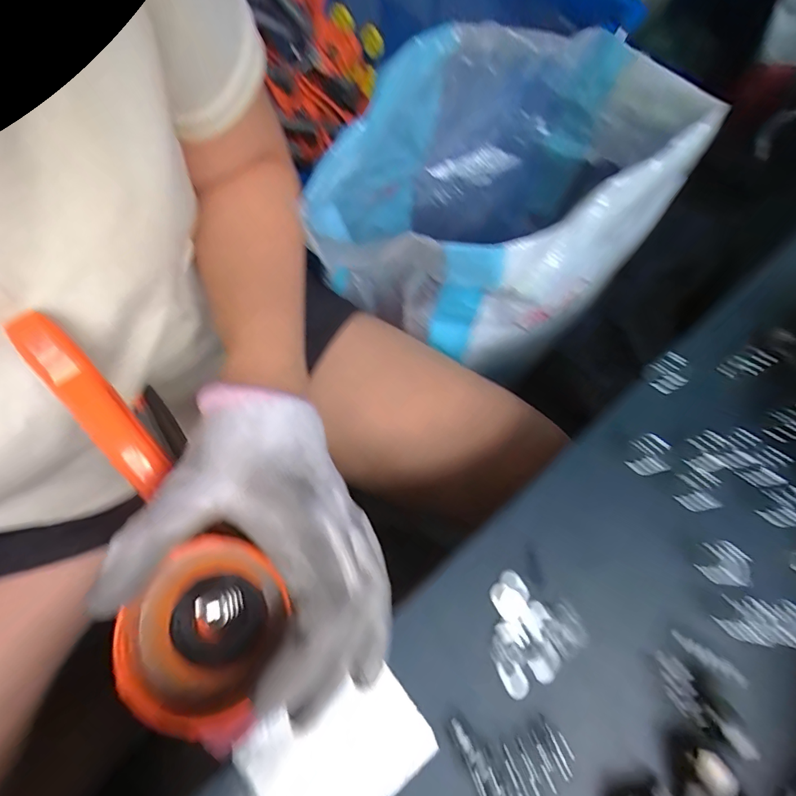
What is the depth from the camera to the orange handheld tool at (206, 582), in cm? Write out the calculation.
Edges: (46, 315), (177, 738)
Physical size parallel to the image plane ≈ 19.4 cm
Size in pixels = √((177 - 46)² + (738 - 315)²) = 443 px
Focal length ≈ 430 px
Distance from the camera = focal length · physical size / size in pixels = 430 · 19.4 / 443 = 18.8 cm
